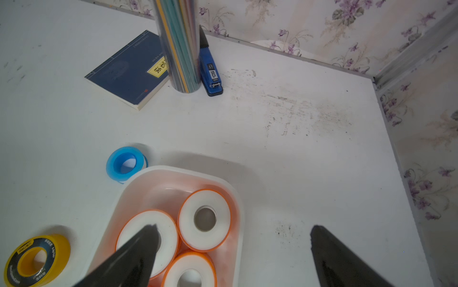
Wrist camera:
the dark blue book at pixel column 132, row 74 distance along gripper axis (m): 0.302
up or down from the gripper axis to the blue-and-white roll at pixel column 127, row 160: down
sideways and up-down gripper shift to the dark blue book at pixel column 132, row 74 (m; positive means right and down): (-0.211, -0.057)
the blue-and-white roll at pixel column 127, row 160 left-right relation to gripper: left
